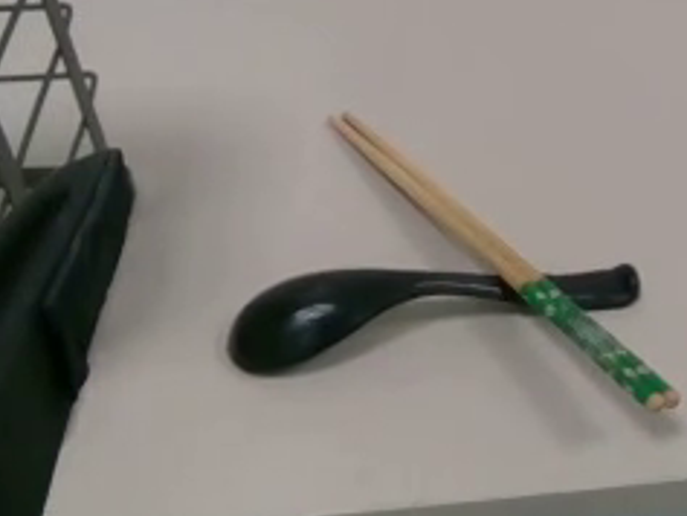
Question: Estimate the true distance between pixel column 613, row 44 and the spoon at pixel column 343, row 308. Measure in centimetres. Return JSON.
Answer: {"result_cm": 26.2}

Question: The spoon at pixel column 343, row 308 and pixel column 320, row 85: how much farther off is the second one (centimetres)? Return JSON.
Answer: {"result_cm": 14.8}

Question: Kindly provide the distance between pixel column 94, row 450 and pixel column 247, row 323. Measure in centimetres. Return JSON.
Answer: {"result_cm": 7.0}

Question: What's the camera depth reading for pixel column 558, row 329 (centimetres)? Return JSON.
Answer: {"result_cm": 37.3}

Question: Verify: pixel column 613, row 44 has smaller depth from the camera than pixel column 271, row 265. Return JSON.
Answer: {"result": false}

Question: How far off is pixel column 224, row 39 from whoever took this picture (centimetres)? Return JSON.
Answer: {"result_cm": 54.9}

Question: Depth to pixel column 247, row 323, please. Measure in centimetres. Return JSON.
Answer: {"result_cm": 36.5}

